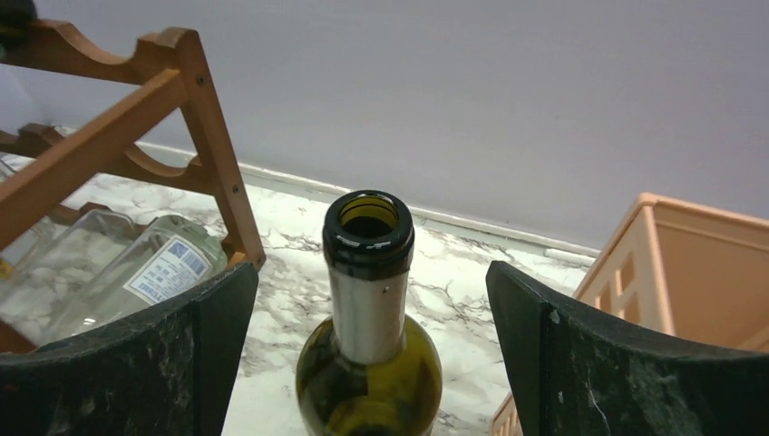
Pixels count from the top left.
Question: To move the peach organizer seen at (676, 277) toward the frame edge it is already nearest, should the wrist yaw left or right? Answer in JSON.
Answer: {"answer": "left"}

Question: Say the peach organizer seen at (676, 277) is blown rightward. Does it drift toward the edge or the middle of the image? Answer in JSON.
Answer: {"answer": "the edge"}

